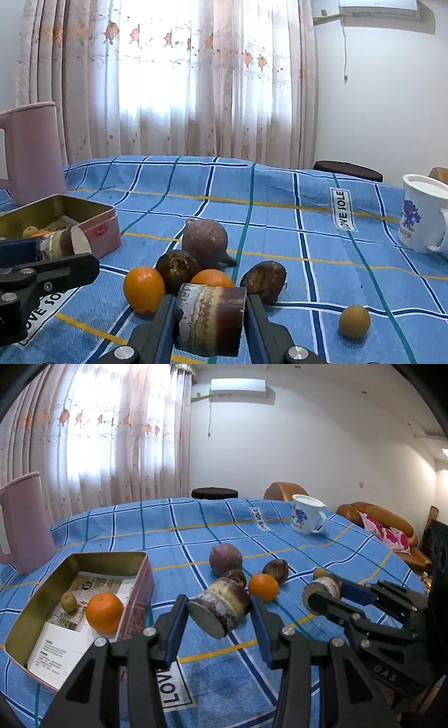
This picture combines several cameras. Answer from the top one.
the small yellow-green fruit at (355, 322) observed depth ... 15.6 cm
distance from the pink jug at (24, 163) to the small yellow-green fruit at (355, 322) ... 59.9 cm
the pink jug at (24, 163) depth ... 42.9 cm
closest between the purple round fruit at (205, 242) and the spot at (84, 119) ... the purple round fruit at (205, 242)
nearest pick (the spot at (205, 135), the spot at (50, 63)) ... the spot at (50, 63)
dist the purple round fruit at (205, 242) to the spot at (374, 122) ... 247.0 cm
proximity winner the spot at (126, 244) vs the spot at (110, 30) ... the spot at (126, 244)
